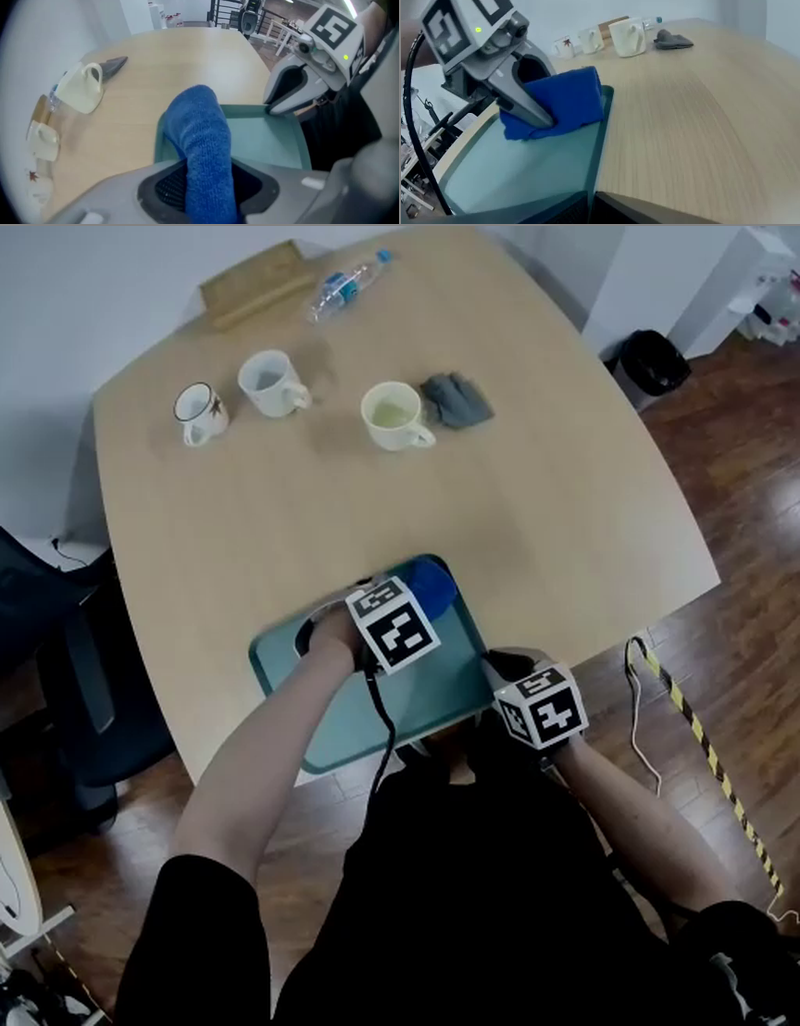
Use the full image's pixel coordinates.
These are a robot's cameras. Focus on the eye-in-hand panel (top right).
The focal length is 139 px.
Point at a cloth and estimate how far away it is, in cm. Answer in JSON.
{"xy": [559, 103], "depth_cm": 16.3}
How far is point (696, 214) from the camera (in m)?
0.07
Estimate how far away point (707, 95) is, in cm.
14.7
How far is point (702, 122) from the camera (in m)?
0.12
